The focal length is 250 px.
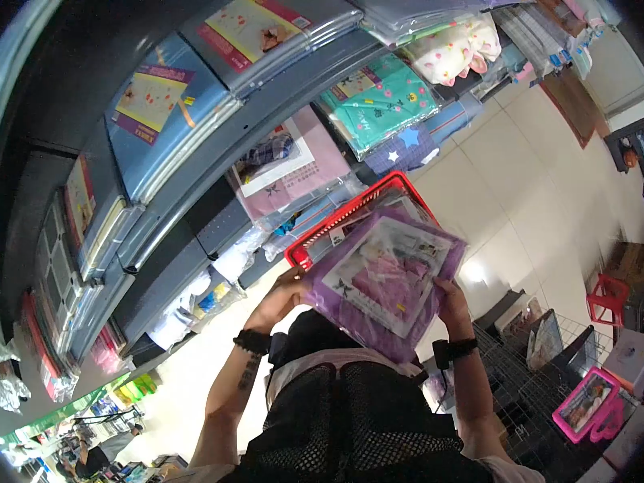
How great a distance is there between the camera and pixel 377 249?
57.9 cm

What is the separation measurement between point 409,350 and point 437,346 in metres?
0.082

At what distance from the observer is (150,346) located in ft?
3.795

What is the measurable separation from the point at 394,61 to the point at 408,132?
0.291 meters

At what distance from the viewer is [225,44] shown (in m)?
0.281

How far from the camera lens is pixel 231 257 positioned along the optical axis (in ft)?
3.230

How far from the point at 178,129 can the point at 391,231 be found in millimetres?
524

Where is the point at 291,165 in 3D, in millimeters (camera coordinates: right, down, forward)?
(-78, -195, 615)

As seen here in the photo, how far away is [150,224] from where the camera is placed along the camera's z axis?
14.23 inches

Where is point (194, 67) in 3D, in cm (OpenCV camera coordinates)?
(-20.5, -28.3, 28.8)

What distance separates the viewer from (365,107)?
0.564 metres

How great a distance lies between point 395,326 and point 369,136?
449mm

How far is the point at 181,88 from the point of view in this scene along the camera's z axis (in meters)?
0.289

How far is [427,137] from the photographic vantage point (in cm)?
84.4

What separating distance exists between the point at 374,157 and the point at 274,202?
459mm

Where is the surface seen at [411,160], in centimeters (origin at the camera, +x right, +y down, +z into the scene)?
(33.9, -30.6, 85.8)

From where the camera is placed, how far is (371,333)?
1.481 feet
